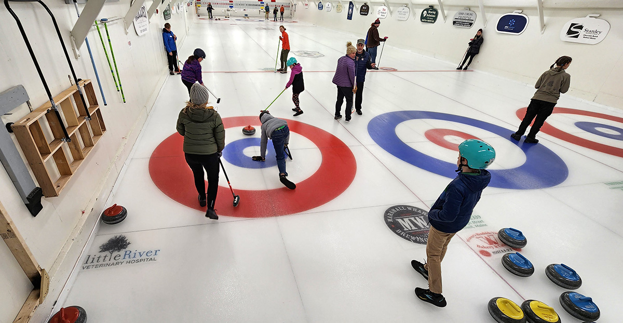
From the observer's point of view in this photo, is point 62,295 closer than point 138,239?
Yes

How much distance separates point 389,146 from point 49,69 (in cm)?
522

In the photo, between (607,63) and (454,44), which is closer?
(607,63)

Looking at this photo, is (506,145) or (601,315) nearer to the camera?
(601,315)

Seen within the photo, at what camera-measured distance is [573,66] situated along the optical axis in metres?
10.4

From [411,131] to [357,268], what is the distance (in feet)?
14.6

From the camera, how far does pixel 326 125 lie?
6.68m

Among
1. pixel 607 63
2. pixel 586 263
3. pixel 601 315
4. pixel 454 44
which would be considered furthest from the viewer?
pixel 454 44

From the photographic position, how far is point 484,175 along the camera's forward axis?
7.41ft

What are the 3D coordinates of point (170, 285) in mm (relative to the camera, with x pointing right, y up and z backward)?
(-1361, -1200, -2768)

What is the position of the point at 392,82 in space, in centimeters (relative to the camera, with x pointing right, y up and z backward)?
(305, 295, -1075)

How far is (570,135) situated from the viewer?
711cm

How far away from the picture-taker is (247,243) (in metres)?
3.31

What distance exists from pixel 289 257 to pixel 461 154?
2037 millimetres

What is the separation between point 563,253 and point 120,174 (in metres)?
6.12

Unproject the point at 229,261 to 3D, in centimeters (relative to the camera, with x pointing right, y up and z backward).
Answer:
(-88, -108, -307)

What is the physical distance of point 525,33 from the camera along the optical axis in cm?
1182

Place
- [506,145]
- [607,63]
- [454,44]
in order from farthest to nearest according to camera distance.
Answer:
[454,44] > [607,63] > [506,145]

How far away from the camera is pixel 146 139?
17.8 feet

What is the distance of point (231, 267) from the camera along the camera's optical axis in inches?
119

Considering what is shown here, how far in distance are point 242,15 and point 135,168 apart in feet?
126

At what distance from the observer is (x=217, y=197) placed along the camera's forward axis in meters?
4.04

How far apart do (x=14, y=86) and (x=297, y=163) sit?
350cm
